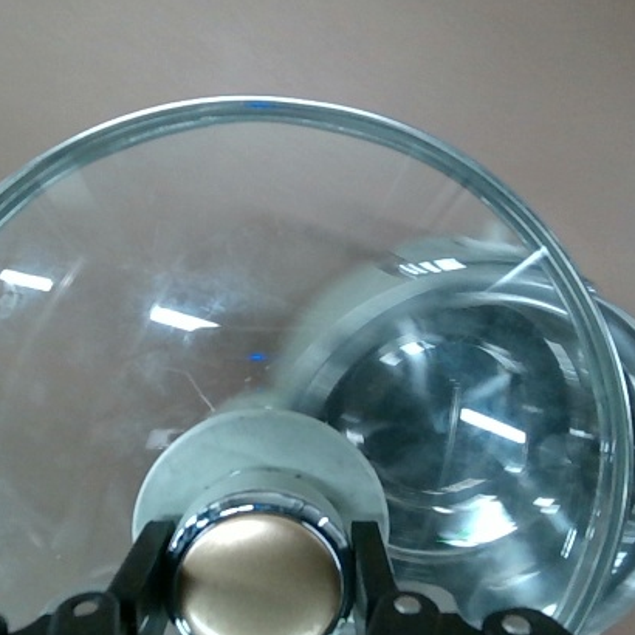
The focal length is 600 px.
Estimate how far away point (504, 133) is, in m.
0.418
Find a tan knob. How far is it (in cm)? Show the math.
Location: (257, 575)
Edge pixels: (177, 589), (341, 589)
Apparent size = 341 − 177 = 164 px
Real size ≈ 3.7 cm
Depth = focal length × real size / apparent size = 600 × 3.7 / 164 = 13.5 cm
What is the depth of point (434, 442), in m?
0.229
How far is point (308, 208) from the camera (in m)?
0.355
